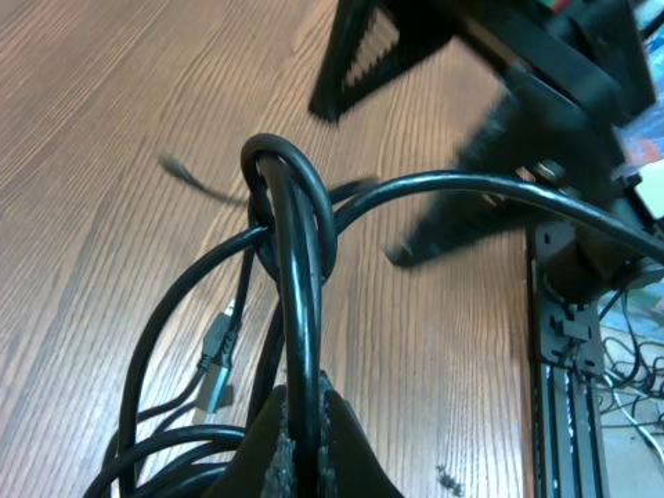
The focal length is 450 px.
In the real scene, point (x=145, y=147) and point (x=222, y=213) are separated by 13.1 centimetres, point to point.
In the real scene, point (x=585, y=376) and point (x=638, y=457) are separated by 116.5 centimetres, point to point.
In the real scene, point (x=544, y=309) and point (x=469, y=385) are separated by 11.9 centimetres, point to point.
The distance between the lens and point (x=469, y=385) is 45.4 centimetres.
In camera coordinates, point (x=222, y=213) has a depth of 50.0 centimetres.
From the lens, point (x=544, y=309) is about 48.8 centimetres away.
